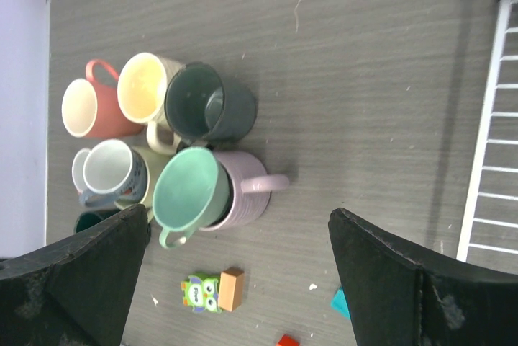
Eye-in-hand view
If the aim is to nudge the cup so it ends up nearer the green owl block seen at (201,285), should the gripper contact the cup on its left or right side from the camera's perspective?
left
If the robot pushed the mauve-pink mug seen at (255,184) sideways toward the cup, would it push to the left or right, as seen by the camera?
left
